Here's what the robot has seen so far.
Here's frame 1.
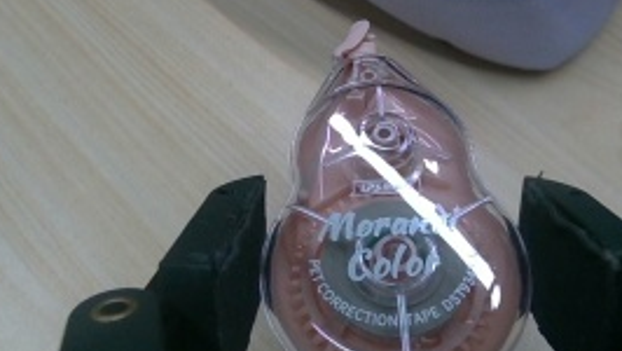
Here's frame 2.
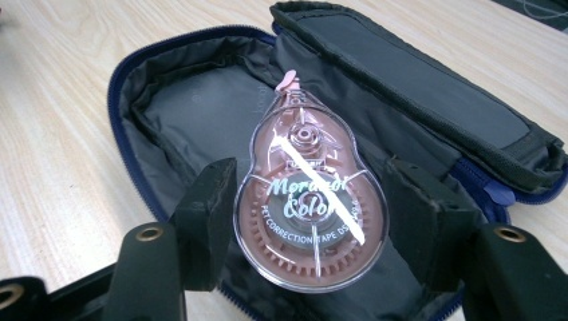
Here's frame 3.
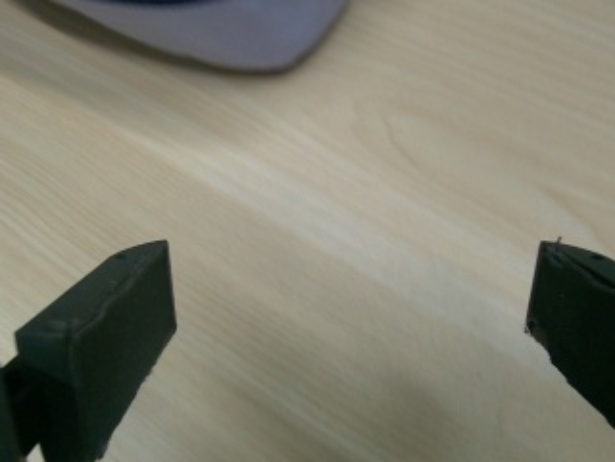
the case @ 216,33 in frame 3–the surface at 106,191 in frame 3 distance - 3 inches
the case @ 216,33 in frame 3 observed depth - 6 inches
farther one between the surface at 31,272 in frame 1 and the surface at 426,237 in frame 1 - The surface at 31,272 in frame 1
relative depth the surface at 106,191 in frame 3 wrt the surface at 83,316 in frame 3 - 4 inches
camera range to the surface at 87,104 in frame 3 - 7 inches
